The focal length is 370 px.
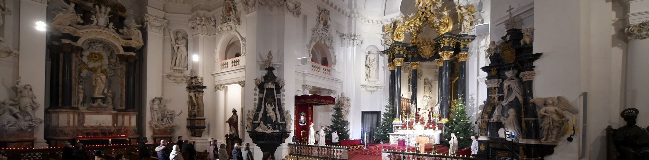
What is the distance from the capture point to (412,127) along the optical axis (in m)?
16.6

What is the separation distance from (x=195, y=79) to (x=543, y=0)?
42.9 feet

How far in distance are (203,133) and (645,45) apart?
50.6 feet

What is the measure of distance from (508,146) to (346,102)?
423 inches

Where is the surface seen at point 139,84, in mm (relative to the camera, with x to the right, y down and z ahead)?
(-8082, 199, 16156)

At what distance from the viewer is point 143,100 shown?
15969mm

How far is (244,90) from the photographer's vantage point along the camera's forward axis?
49.6ft

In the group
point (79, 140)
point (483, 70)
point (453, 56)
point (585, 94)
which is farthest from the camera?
point (453, 56)

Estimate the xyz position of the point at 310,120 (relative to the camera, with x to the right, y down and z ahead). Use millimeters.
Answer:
(-649, 1892, 17312)

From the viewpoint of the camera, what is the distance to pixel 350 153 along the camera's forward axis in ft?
49.4

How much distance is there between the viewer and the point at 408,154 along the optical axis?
31.6 feet

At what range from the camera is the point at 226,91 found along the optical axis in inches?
707

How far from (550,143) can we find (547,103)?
2.69ft

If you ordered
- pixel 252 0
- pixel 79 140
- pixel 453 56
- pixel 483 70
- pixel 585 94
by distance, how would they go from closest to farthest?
pixel 585 94
pixel 483 70
pixel 79 140
pixel 252 0
pixel 453 56

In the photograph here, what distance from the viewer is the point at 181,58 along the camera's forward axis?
16.9 m

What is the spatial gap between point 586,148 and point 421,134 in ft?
29.7

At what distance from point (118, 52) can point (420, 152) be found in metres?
12.7

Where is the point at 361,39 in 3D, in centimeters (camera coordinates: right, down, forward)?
(202, -221, 2025)

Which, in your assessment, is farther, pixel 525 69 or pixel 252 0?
pixel 252 0

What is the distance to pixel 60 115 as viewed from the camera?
13.2 metres

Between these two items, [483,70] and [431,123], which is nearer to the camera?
[483,70]

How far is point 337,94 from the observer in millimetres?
18562

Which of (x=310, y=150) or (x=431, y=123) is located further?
(x=431, y=123)
